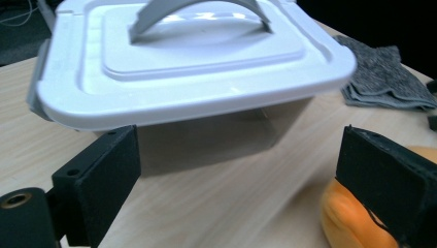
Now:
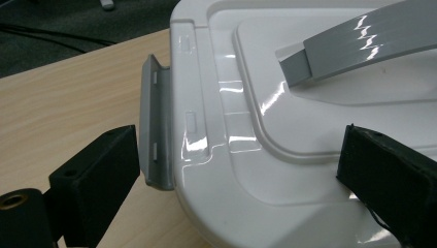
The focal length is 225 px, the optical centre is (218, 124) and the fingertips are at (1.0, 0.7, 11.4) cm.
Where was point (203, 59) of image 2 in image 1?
[76, 33]
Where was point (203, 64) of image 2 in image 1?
[75, 36]
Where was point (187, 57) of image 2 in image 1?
[64, 31]
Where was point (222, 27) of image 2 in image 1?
[97, 15]
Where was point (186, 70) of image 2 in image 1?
[61, 40]
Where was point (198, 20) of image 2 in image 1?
[76, 10]
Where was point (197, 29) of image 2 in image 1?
[75, 16]
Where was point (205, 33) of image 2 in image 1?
[80, 18]
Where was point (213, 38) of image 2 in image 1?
[89, 22]
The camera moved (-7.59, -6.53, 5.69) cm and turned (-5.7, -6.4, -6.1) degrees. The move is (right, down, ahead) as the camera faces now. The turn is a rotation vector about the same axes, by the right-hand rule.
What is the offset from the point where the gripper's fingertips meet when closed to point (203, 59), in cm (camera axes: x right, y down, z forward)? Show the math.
In image 1: (76, 33)
Lens distortion: small
Corrected for the turn = (76, 33) rotated by (5.7, 6.4, 6.1) degrees = (114, -1)
Shift in x = 114 - 203 = -89 px
Pixels from centre = 114 - 218 = -104 px
Depth = (focal length * move right - pixels from centre * move ahead) / shift = (225 * (-7.59) - (-104) * 5.69) / (-89) = (-1707.75 - (-591.76)) / (-89) = -1115.99 / (-89) = 12.5 cm
Right of the camera = (x - centre x) * depth / focal length = (203 - 218) * 12.5 / 225 = -0.8 cm
Down from the camera = (y - centre y) * depth / focal length = (59 - 124) * 12.5 / 225 = -3.6 cm
From the fingertips = (right, down, depth) - fingertips = (-0.8, -3.6, 12.5) - (1.0, 0.7, 11.4) = (-1.8, -4.3, 1.1) cm
Between the fingers? no
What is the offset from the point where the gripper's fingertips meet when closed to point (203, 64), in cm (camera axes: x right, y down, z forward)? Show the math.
In image 1: (75, 36)
Lens distortion: small
Corrected for the turn = (75, 36) rotated by (5.7, 6.4, 6.1) degrees = (113, 2)
Shift in x = 113 - 203 = -90 px
Pixels from centre = 113 - 218 = -105 px
Depth = (focal length * move right - pixels from centre * move ahead) / shift = (225 * (-7.59) - (-105) * 5.69) / (-90) = (-1707.75 - (-597.45)) / (-90) = -1110.3 / (-90) = 12.3 cm
Right of the camera = (x - centre x) * depth / focal length = (203 - 218) * 12.3 / 225 = -0.8 cm
Down from the camera = (y - centre y) * depth / focal length = (64 - 124) * 12.3 / 225 = -3.3 cm
From the fingertips = (right, down, depth) - fingertips = (-0.8, -3.3, 12.3) - (1.0, 0.7, 11.4) = (-1.8, -4.0, 0.9) cm
Between the fingers? no
